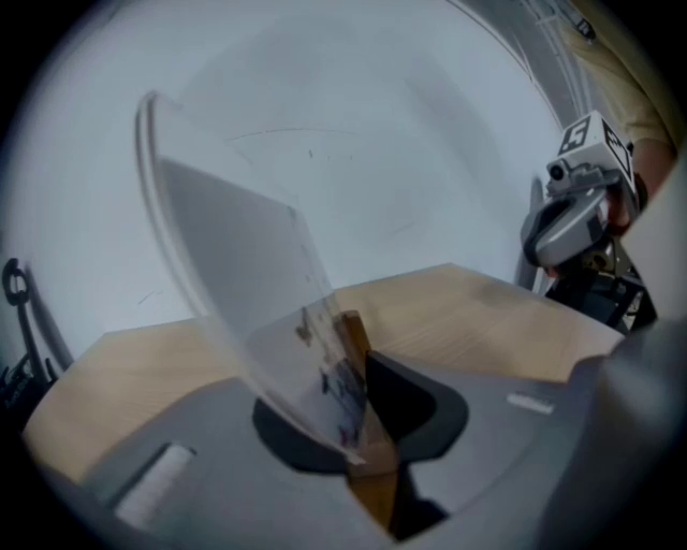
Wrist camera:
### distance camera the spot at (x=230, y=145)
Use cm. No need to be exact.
about 20cm

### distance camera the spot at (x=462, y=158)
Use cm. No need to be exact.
about 34cm

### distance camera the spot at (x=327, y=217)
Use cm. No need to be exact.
about 29cm

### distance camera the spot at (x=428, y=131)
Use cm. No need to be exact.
about 29cm

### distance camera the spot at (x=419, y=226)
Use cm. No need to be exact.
about 35cm

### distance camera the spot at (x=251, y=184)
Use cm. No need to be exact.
about 23cm

